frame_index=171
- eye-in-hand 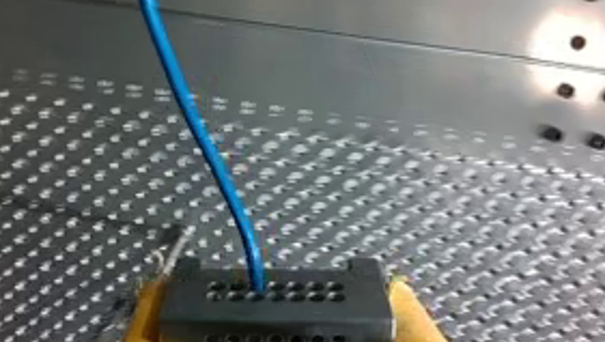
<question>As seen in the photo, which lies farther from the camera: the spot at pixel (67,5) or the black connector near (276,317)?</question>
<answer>spot at pixel (67,5)</answer>
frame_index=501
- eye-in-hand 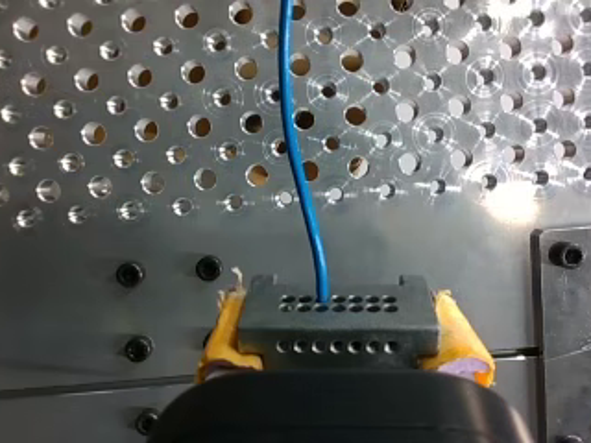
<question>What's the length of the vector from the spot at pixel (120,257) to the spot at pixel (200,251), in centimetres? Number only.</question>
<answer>3.1</answer>
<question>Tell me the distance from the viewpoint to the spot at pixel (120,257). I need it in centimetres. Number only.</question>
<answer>22.3</answer>
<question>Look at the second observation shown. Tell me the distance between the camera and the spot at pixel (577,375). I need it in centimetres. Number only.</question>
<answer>21.6</answer>
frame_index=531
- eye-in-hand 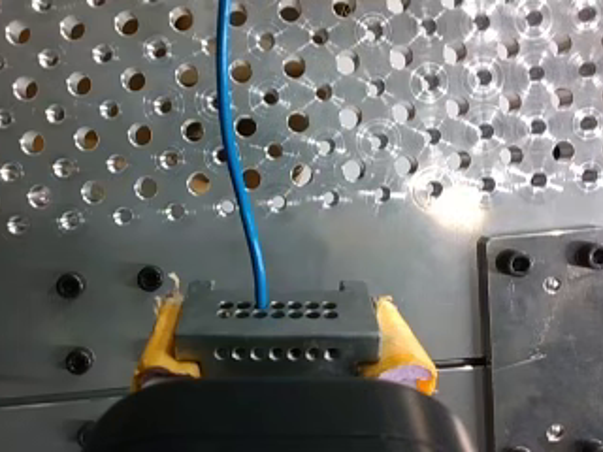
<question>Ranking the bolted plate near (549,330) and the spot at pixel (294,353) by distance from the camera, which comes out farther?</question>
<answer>bolted plate near (549,330)</answer>
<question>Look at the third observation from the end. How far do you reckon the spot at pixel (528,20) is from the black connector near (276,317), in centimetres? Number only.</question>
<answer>37.3</answer>
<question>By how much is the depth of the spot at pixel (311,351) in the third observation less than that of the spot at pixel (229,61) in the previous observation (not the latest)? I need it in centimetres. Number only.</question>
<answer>10.3</answer>
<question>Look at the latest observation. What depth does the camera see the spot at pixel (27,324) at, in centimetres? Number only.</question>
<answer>21.5</answer>
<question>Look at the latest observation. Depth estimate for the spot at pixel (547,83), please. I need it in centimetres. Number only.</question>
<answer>22.2</answer>
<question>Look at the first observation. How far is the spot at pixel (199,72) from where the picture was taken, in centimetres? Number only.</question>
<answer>44.4</answer>
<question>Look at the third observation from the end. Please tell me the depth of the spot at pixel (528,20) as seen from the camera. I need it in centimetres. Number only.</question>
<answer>43.1</answer>
